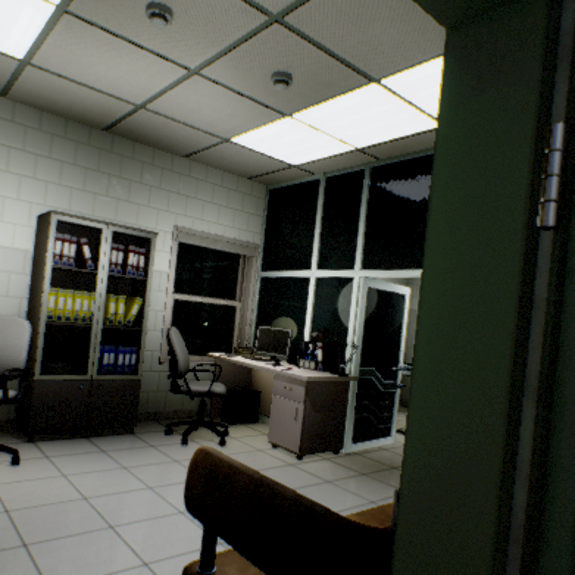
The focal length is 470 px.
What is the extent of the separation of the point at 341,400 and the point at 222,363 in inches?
69.1

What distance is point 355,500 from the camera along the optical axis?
3797 millimetres

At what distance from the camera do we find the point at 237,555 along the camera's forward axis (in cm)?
166

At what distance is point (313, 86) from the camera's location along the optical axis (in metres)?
3.85

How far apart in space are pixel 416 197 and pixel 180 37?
2.76m

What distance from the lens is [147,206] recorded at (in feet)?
18.5

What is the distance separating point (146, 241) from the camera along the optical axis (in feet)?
17.4

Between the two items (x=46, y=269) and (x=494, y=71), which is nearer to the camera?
(x=494, y=71)

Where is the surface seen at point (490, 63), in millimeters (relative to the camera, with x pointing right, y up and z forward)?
(386, 423, 940)

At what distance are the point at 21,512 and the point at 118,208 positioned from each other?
11.3ft

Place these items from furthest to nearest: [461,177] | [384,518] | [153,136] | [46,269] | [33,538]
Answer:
[153,136] → [46,269] → [33,538] → [384,518] → [461,177]

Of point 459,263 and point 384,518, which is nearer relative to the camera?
point 459,263

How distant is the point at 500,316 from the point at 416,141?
4271 mm

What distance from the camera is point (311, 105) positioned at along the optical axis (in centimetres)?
418

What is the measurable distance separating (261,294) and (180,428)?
2.19 metres

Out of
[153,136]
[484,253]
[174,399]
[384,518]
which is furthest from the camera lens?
[174,399]

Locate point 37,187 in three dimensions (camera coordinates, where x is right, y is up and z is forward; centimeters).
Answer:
(-259, 102, 484)

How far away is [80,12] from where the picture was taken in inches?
124

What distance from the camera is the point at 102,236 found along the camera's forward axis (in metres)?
4.74

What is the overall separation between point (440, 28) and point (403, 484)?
293 cm

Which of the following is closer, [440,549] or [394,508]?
[440,549]

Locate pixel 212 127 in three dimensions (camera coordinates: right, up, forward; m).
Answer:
(-0.77, 1.62, 4.87)

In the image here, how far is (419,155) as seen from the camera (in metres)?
4.98
